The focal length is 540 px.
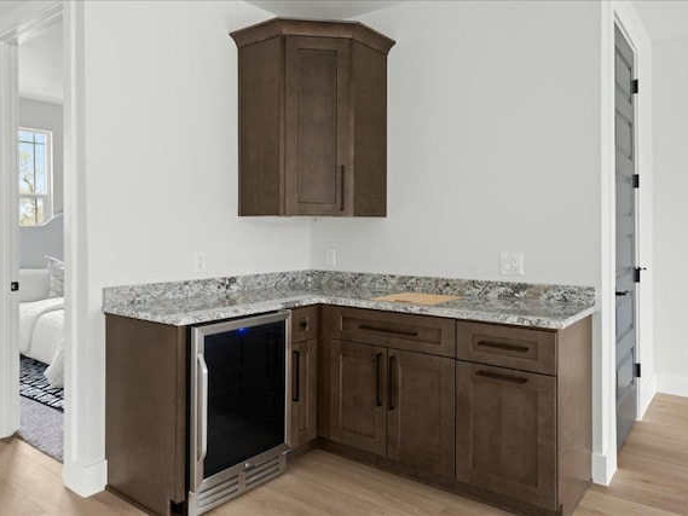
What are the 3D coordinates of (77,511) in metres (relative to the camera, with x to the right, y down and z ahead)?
(-1.18, 1.13, 2.42)

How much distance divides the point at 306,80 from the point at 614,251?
191cm

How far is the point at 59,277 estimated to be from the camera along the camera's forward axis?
534 centimetres

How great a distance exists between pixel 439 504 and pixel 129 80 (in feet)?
8.28

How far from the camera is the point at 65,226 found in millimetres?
2600

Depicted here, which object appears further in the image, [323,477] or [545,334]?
[323,477]

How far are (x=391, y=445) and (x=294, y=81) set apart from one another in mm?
2020

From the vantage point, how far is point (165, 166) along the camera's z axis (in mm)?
2893

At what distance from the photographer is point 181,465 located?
232cm

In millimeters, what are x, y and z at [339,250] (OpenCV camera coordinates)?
(-32, -49, 3665)

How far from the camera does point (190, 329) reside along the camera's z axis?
7.61 feet

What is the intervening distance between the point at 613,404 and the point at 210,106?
9.00 ft

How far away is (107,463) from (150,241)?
1.11m

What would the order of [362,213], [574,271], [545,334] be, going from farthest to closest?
1. [362,213]
2. [574,271]
3. [545,334]

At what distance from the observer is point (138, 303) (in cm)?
271

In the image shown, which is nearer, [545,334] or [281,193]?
[545,334]

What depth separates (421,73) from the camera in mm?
3234

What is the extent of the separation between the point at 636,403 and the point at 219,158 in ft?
10.1

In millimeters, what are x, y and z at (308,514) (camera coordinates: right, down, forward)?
(-155, 1136, 2405)

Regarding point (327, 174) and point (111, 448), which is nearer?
point (111, 448)

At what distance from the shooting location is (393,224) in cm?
341

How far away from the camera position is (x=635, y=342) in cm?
357

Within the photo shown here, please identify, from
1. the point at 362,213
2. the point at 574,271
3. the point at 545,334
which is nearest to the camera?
the point at 545,334
